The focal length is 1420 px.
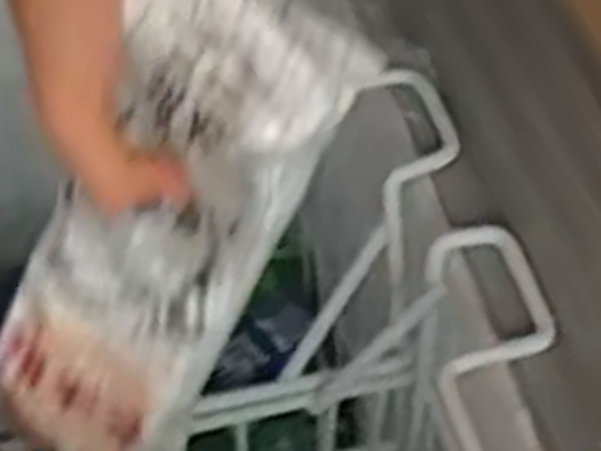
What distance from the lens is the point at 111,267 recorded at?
427 mm

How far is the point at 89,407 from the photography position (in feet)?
1.485

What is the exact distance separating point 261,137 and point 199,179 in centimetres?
2.2

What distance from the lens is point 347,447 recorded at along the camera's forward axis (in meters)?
0.594

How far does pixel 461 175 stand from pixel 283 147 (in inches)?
4.97

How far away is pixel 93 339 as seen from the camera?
44.2 centimetres

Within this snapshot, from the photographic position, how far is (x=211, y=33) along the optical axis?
1.286 feet

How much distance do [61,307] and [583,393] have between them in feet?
0.536

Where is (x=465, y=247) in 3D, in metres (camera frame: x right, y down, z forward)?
(0.055, 0.007, 0.471)

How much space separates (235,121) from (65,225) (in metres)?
0.070

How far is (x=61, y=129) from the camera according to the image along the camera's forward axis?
0.387m

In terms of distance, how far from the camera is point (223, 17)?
385 millimetres

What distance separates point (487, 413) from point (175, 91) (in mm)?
143

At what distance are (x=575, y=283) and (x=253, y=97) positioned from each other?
13.3cm

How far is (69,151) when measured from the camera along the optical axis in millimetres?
389

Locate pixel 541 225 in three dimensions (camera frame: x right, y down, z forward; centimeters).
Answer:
(8.0, 0.0, 47.1)

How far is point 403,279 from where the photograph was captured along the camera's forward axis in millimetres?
532

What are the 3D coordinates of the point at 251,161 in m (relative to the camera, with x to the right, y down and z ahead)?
(-0.014, -0.018, 0.392)
